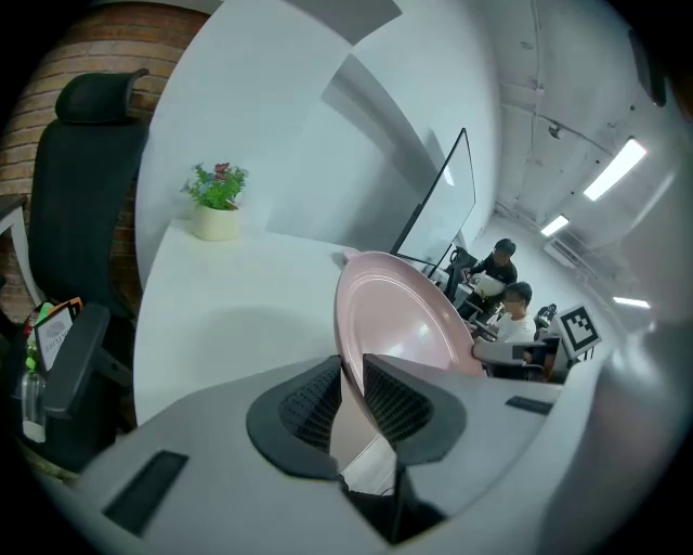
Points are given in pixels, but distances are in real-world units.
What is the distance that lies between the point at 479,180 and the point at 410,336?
8.647 ft

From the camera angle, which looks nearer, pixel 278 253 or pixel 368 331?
pixel 368 331

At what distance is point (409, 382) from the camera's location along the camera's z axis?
0.069 meters

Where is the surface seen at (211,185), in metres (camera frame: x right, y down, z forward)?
(-0.303, -0.198, 0.268)

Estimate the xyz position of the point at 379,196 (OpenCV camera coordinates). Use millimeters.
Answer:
(201, -536, 1032)

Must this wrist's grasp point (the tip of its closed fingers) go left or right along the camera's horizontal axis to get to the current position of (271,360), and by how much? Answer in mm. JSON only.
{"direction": "left", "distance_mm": 108}

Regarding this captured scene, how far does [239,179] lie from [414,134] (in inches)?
35.48

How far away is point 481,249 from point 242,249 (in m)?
5.294

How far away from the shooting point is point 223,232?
0.338 m

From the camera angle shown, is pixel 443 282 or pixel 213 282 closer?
pixel 213 282

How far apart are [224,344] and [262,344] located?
4.9cm

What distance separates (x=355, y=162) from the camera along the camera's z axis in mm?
771

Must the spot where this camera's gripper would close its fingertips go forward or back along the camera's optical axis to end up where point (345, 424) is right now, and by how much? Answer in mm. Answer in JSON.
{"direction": "forward", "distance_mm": 42}

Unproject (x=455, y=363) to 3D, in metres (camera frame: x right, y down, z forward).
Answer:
(0.143, 0.119, 0.184)

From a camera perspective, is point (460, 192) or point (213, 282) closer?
point (213, 282)

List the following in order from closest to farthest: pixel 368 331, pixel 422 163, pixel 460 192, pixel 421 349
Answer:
pixel 368 331 < pixel 421 349 < pixel 422 163 < pixel 460 192

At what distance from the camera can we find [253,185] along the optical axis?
41.4cm

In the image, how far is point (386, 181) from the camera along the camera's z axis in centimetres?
98.2

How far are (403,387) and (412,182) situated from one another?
4.590ft

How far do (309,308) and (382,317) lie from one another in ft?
0.563

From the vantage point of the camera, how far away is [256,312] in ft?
0.766

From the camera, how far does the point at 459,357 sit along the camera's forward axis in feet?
0.622

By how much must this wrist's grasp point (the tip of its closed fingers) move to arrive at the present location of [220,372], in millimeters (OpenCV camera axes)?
(-150, 53, 26)

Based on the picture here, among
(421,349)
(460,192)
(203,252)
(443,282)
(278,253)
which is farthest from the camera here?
(443,282)

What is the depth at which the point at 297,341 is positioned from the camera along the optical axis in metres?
0.228

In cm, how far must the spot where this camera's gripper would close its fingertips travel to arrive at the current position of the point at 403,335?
9.6

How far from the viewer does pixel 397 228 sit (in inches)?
54.91
